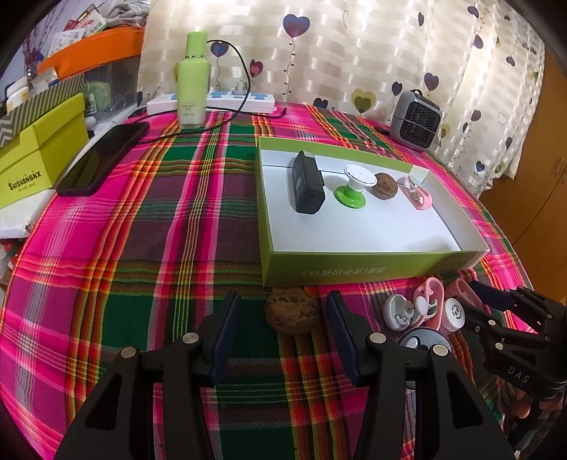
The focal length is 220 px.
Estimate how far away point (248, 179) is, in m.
0.205
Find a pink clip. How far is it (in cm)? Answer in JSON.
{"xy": [418, 195], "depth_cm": 22.6}
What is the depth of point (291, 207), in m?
0.187
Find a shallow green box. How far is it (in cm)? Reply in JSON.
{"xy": [354, 269], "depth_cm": 13.0}
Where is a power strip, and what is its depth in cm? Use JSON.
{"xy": [213, 101], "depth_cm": 32.6}
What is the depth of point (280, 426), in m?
0.082
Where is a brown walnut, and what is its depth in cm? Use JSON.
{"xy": [292, 311], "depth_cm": 10.7}
